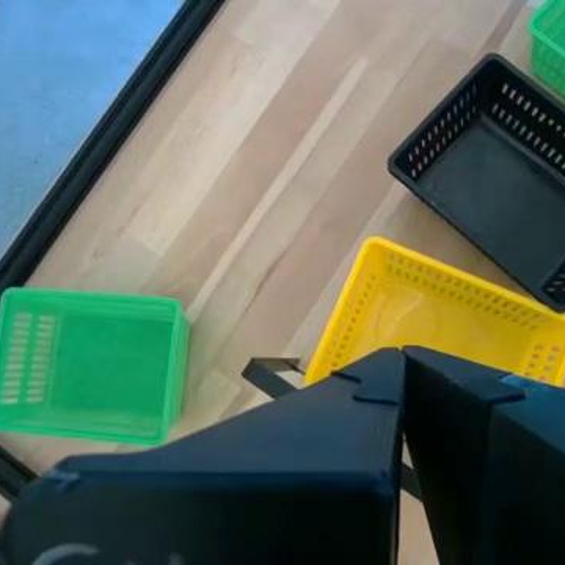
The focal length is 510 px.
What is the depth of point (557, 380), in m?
0.33
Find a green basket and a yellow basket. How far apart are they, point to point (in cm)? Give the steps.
Green basket: at (90, 347), depth ≈ 44.7 cm
Yellow basket: at (411, 303), depth ≈ 40.3 cm
Gap across the image ≈ 28.1 cm
Depth gap = 44.7 - 40.3 = 4.4 cm
Distance = sqrt(gap across the image^2 + depth gap^2) = sqrt(28.1^2 + 4.4^2) = 28.4 cm
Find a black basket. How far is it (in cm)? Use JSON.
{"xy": [534, 185], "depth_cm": 40.6}
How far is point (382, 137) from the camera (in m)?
0.46
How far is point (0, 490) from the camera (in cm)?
42.1
